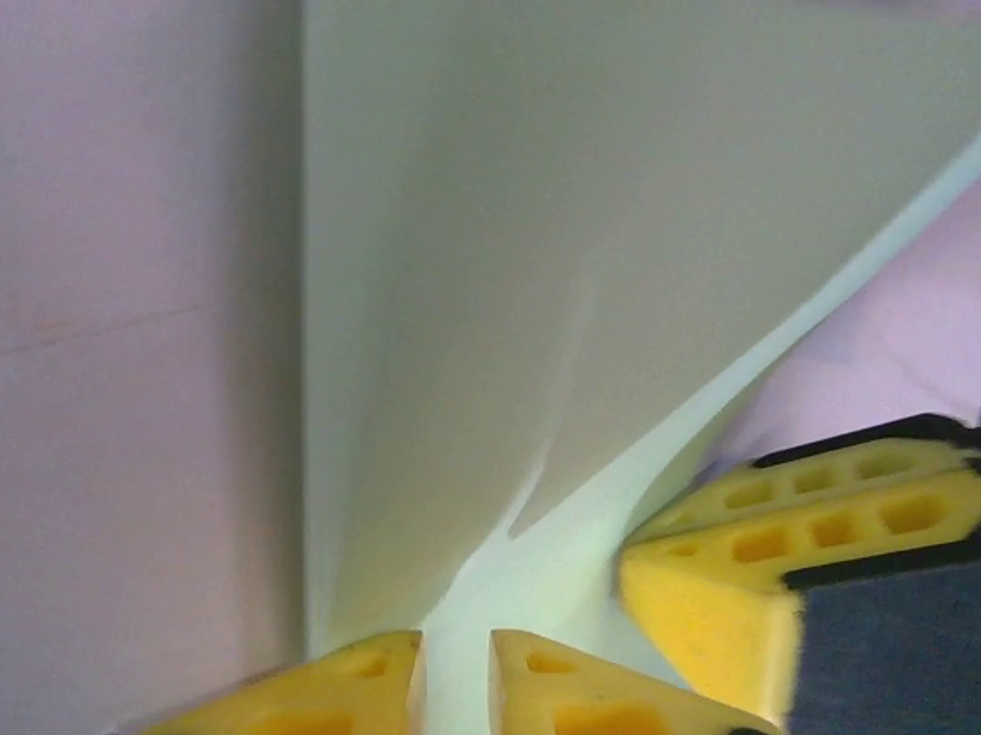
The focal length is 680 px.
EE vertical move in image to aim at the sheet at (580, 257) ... up
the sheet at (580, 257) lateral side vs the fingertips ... right
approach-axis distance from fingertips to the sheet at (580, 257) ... 3.8 centimetres
